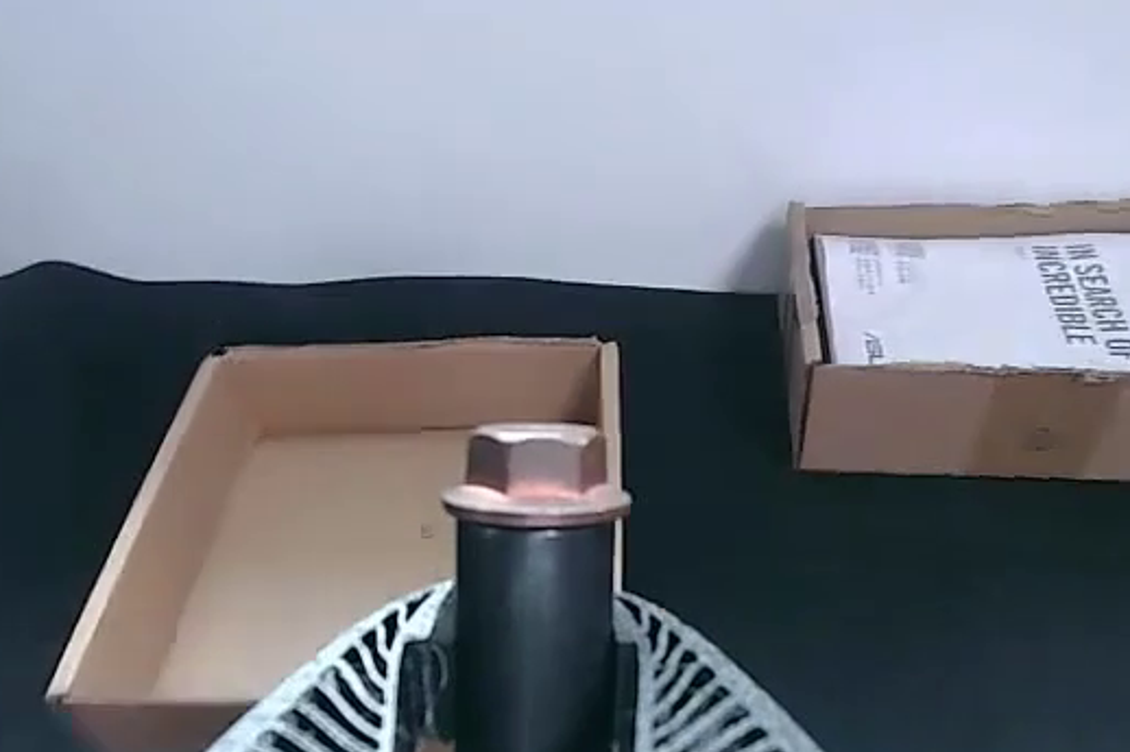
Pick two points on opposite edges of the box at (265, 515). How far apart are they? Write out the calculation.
Real size: about 18.1 cm
Edge pixels: (66, 647), (532, 340)
Apparent size = sqrt((532 - 66)^2 + (647 - 340)^2) = 558 px
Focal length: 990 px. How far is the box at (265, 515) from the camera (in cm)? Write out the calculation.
Distance = focal length * real size / apparent size = 990 * 18.1 / 558 = 32.1 cm
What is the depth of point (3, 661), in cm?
32.0
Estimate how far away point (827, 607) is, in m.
0.327
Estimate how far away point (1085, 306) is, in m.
0.363
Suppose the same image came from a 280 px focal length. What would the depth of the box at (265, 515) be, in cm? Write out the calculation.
Distance = focal length * real size / apparent size = 280 * 18.1 / 558 = 9.1 cm
